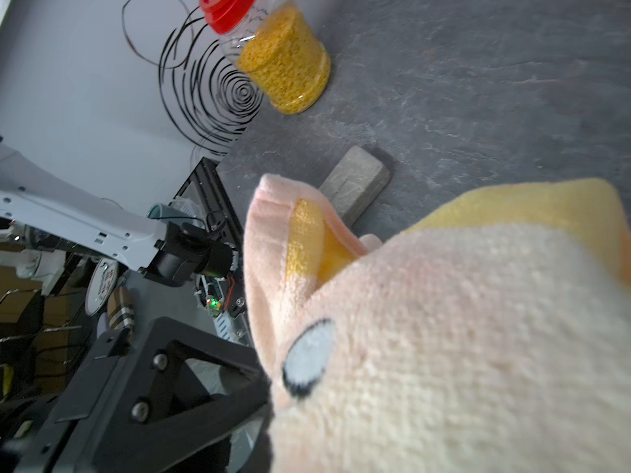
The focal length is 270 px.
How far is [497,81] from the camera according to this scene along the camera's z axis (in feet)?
1.098

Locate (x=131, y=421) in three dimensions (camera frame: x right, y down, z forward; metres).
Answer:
(-0.075, 0.069, 0.105)

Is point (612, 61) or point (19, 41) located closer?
point (612, 61)

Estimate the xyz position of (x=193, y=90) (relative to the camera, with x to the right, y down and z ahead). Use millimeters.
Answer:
(-271, -301, 575)

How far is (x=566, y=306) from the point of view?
48mm

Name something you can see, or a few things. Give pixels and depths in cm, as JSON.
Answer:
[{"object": "cloth", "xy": [472, 327], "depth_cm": 5.0}]

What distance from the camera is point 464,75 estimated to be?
360 millimetres

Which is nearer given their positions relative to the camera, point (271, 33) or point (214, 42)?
point (271, 33)

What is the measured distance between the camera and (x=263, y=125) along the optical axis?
0.579 m

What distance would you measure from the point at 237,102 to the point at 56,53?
0.321 metres

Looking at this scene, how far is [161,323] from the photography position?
13.8 centimetres

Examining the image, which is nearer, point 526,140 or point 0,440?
point 0,440

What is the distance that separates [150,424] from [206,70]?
635 mm

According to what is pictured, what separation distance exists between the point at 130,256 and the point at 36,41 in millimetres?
379

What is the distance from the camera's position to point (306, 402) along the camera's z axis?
0.189 feet

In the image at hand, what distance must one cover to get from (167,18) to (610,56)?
646 millimetres

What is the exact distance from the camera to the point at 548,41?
31.5 cm

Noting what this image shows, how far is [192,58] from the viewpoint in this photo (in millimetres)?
539
